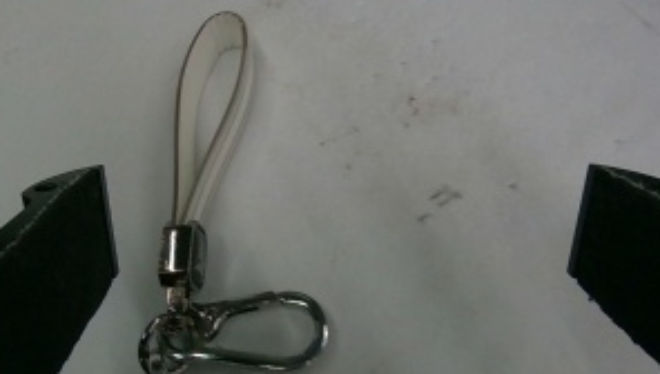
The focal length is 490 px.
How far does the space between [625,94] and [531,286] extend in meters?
0.075

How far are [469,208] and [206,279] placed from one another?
81 mm

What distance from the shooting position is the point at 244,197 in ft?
0.492

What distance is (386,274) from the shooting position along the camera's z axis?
14.1 cm

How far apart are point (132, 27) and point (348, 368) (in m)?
0.142

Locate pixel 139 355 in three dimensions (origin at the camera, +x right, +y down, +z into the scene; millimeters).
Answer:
(-50, 44, 125)

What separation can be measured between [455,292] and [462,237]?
1.6 centimetres

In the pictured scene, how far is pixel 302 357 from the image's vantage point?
0.431 ft

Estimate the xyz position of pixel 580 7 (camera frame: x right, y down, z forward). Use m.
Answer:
(0.090, -0.065, 0.179)

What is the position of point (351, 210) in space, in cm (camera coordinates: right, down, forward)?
(0.6, 0.7, 14.9)

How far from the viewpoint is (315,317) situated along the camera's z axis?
0.136 metres

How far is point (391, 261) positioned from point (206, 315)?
0.054m

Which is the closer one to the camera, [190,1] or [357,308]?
[357,308]

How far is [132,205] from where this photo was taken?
149mm

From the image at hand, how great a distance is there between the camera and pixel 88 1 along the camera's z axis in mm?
182

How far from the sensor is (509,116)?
0.530ft

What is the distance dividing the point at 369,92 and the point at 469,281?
69mm

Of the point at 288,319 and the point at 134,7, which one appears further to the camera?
the point at 134,7

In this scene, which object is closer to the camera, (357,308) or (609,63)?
(357,308)

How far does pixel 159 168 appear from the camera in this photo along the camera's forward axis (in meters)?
0.154

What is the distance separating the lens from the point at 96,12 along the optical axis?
0.180m
